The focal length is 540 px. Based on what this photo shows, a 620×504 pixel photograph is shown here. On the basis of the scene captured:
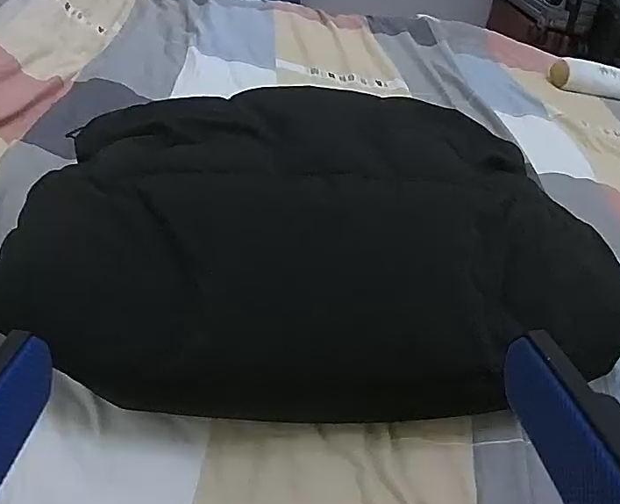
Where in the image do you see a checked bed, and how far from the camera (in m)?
(334, 495), 0.366 m

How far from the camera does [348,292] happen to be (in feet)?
1.235

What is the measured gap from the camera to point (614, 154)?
0.823 meters

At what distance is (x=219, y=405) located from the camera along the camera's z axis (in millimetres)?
347

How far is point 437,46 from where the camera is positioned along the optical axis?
1025mm

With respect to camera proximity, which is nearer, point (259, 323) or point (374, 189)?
point (259, 323)

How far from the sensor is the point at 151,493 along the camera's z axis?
340mm

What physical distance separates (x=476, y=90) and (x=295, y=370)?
2.357 feet

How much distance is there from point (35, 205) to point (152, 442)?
19.7cm

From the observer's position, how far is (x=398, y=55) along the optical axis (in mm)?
962

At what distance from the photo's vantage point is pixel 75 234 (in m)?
0.349

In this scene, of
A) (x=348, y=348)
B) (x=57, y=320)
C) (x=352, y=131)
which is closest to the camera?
(x=57, y=320)

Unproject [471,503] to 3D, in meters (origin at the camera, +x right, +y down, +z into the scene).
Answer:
(0.123, 0.194, 0.369)

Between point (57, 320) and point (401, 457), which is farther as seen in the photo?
point (401, 457)

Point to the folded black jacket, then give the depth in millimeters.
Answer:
[308,250], 376 millimeters

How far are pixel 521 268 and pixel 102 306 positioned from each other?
1.076ft

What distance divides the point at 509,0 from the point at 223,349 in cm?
226.0

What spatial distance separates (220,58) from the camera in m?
0.831

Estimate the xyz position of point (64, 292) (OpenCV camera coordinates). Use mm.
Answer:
(-160, 30, 329)
